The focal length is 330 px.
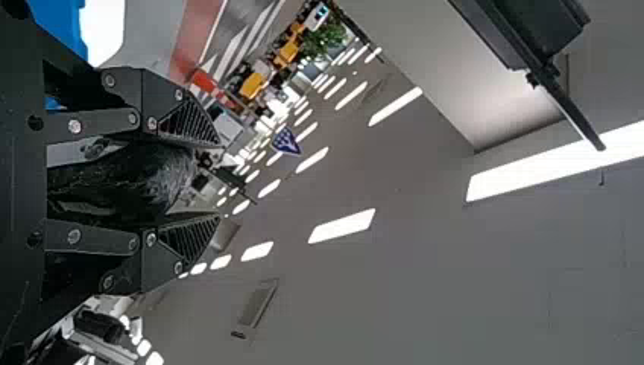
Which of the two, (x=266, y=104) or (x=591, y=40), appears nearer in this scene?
(x=591, y=40)

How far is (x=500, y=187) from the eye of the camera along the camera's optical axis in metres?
2.290

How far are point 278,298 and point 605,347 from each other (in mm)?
3057

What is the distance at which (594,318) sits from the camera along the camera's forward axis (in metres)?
1.382

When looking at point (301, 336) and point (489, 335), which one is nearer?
point (489, 335)

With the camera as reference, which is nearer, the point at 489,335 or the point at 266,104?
the point at 489,335

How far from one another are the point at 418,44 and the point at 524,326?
1.863 metres

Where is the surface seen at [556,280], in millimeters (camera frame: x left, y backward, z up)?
(-1154, -1603, -489)

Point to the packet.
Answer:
(145, 178)

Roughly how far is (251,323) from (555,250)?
3.262 m

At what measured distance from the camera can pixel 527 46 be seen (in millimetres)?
1372

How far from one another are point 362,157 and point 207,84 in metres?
2.583

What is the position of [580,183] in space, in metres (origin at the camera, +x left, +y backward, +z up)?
(-1.467, -1.846, -0.011)

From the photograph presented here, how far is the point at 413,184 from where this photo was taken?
10.578 feet

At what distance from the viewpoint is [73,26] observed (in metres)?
0.476

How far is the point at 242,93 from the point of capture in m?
9.015

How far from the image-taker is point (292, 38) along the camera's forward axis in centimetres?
940.7

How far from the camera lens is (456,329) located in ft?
6.071
